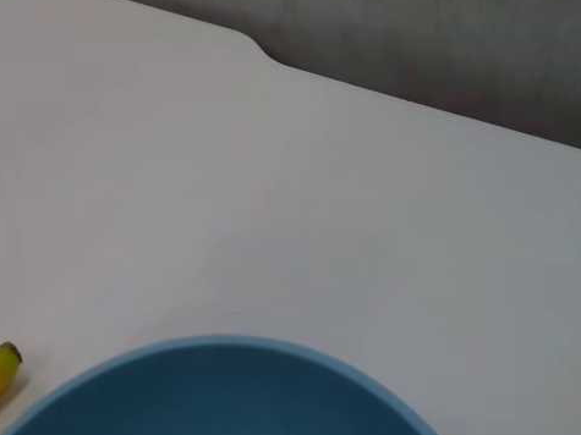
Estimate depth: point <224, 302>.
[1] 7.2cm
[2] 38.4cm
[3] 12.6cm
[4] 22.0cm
[2]
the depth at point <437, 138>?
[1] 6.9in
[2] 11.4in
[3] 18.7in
[3]
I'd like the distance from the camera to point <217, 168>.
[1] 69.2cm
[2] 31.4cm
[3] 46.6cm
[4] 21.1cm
[3]
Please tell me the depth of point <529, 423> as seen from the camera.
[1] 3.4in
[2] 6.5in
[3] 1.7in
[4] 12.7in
[4]
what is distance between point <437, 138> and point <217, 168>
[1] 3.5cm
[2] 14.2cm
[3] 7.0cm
[2]
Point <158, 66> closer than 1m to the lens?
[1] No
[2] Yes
[2]
